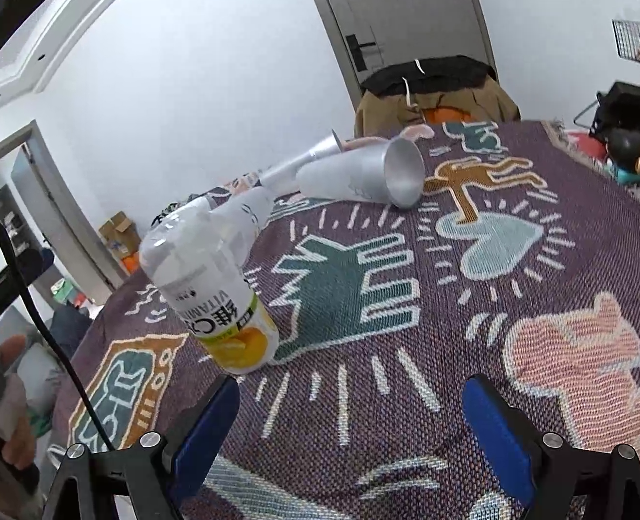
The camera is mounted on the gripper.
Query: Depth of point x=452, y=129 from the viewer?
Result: About 18.6 inches.
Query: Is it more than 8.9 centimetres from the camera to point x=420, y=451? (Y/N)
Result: Y.
